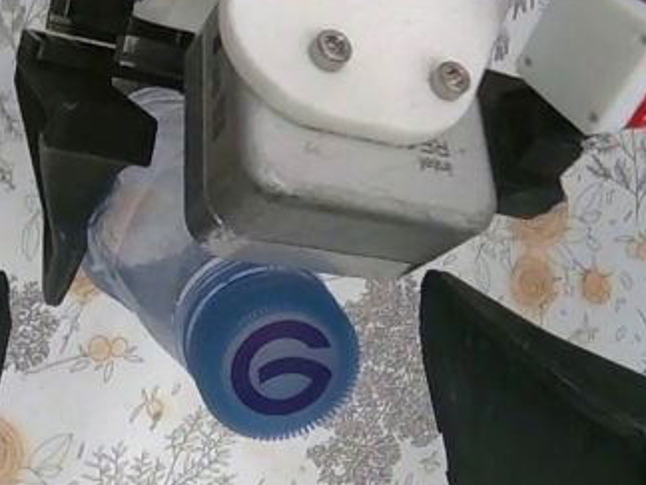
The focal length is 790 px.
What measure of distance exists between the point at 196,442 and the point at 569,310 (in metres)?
0.22

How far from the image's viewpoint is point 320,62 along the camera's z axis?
0.11 m

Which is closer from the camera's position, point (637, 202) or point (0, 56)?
point (0, 56)

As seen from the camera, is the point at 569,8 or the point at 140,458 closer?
the point at 569,8

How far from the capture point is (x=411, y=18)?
0.12 m

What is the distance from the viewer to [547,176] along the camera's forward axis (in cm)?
12.9

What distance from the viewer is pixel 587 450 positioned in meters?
0.09

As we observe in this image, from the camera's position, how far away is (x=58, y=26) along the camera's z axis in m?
0.21

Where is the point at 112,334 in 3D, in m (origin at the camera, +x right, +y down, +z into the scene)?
(-0.109, 0.047, 0.398)

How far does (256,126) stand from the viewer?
10.2 cm

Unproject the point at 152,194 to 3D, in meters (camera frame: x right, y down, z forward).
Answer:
(-0.040, -0.011, 0.180)

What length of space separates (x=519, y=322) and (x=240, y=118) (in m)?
0.05

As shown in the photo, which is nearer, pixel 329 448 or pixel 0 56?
pixel 0 56

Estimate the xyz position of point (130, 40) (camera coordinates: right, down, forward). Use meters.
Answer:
(-0.038, -0.040, 0.151)

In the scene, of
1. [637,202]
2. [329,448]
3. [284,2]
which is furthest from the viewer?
[637,202]

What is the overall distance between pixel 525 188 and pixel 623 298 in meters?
0.38

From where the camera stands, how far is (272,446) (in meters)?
0.42

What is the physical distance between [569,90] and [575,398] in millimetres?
47

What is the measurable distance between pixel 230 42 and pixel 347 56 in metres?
0.02

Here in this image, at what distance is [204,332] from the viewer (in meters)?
0.14

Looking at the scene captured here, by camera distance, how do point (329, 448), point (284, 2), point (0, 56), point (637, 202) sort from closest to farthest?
point (284, 2)
point (0, 56)
point (329, 448)
point (637, 202)

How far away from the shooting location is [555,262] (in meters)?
0.47

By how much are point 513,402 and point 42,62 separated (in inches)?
5.42
